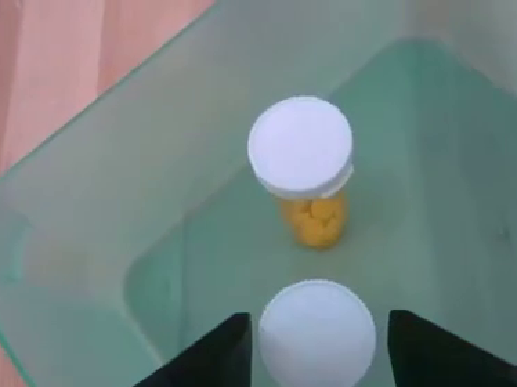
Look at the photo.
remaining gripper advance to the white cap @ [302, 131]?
Roughly 1.8cm
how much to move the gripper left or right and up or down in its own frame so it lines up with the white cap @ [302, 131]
Left: 0.4cm, then up: 4.6cm
